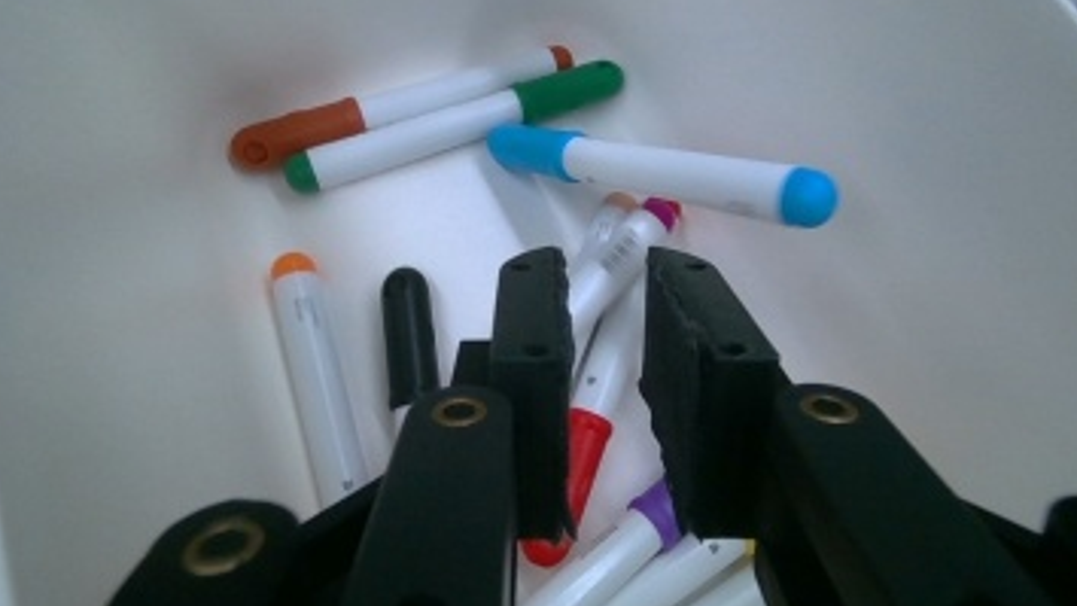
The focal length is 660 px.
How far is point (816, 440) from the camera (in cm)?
6.5
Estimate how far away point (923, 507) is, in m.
0.057
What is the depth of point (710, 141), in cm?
24.5
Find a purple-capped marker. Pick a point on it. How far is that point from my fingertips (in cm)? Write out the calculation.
Where the fingertips would meet: pixel (599, 294), depth ≈ 11.2 cm
Purple-capped marker: pixel (588, 580), depth ≈ 19.6 cm
Forward = object depth - fingertip depth = 19.6 - 11.2 = 8.4 cm
Right of the fingertips ≈ 0.4 cm
Down from the fingertips ≈ 9.0 cm
Distance = √(forward² + right² + down²) = √(8.4² + 0.4² + 9.0²) = 12.3 cm
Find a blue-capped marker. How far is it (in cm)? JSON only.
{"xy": [786, 193], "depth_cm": 16.8}
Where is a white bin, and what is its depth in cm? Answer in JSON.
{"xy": [841, 35], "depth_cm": 18.3}
